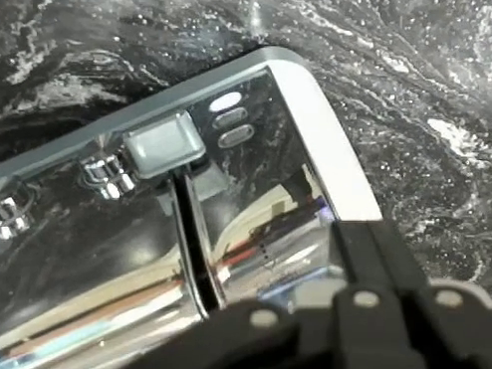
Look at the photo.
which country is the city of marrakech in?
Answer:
marrakech is in morocco.
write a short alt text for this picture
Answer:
a shiny appliance with knobs and a lever sits on a dark marbled countertop.
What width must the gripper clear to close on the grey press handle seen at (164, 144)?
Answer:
3.2 cm
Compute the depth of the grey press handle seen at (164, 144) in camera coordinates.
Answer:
33.5 cm
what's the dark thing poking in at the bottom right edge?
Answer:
the gripper's jaws
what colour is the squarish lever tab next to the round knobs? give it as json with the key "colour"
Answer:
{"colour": "grey"}
